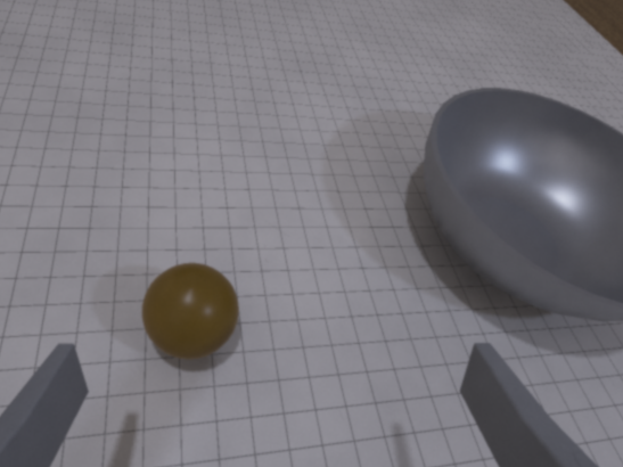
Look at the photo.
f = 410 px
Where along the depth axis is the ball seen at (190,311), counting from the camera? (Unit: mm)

Approx. 148 mm.

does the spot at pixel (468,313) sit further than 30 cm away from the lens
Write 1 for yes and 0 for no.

0

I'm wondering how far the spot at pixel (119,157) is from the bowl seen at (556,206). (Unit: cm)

Approx. 28.4 cm.

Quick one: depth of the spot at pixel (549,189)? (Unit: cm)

Approx. 29.7 cm.

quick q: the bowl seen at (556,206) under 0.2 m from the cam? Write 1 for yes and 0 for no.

0

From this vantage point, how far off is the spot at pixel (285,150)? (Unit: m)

Approx. 0.273 m.

